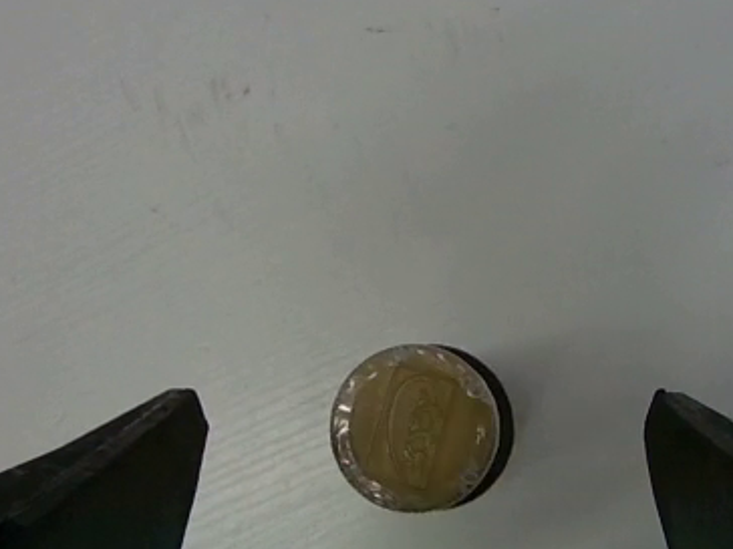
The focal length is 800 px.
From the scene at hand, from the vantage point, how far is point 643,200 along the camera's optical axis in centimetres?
28.2

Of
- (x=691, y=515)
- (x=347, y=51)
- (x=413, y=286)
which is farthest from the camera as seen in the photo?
(x=347, y=51)

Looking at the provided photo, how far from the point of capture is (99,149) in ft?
1.036

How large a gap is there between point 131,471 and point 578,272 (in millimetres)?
199

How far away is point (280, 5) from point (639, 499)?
0.750 ft

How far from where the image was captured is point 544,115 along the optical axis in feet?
0.962

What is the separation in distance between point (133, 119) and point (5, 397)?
116 mm

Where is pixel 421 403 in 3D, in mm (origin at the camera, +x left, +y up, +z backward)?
(-9, -21, -130)

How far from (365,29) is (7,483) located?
24.7 cm

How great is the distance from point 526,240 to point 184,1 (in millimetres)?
167

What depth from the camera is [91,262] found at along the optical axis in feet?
1.007

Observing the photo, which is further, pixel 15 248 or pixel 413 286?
pixel 15 248

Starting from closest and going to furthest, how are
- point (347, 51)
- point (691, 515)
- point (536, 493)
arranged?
1. point (691, 515)
2. point (536, 493)
3. point (347, 51)

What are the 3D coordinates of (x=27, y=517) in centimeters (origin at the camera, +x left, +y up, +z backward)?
(3.7, -2.7, -8.8)

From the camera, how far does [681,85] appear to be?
28.8 centimetres

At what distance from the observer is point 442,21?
1.005ft

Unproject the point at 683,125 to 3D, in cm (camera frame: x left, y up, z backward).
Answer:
(-11.7, 5.5, -28.5)

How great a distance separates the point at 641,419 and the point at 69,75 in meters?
0.255

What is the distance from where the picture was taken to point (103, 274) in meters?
0.305

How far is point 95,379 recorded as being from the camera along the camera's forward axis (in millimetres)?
298

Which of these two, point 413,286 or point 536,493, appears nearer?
point 536,493

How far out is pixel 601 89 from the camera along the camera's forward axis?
0.958ft

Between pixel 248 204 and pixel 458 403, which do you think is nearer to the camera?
pixel 458 403
